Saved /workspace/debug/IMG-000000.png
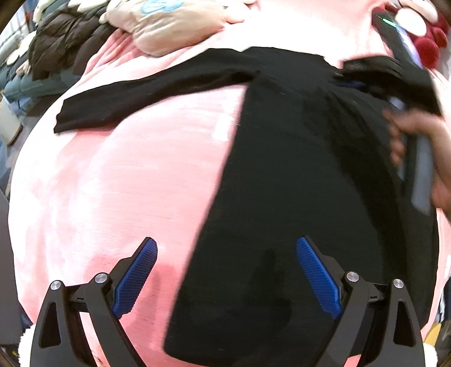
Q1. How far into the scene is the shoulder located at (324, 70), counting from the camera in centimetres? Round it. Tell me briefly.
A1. Around 27 centimetres.

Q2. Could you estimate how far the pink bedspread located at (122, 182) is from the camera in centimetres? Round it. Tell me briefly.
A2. The pink bedspread located at (122, 182) sits about 18 centimetres away.

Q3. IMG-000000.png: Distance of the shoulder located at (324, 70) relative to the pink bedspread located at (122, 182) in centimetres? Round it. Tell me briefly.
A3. My estimate is 39 centimetres.

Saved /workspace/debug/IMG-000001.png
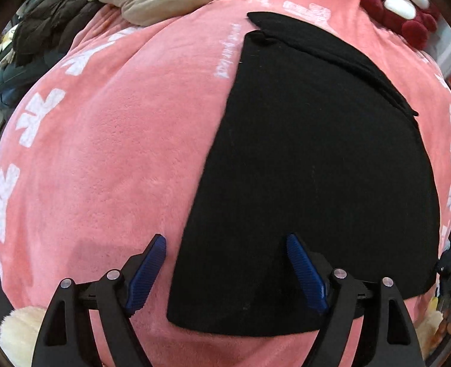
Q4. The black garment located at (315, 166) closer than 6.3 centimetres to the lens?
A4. no

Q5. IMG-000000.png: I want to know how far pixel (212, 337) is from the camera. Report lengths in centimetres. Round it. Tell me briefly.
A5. Maybe 11 centimetres.

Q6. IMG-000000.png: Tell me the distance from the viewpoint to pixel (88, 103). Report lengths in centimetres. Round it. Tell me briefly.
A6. The camera is 25 centimetres from pixel (88, 103).

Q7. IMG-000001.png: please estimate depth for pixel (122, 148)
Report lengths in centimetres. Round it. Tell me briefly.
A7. Looks like 15 centimetres.

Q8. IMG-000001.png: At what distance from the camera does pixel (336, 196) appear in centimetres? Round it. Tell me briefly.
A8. Depth: 13 centimetres.

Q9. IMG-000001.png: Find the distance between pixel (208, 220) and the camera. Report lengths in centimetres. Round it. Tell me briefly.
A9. 12 centimetres, roughly.

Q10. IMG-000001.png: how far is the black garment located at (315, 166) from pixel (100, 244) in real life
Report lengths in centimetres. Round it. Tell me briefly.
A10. roughly 18 centimetres

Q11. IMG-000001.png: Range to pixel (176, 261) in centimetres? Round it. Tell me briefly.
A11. I'd estimate 11 centimetres.

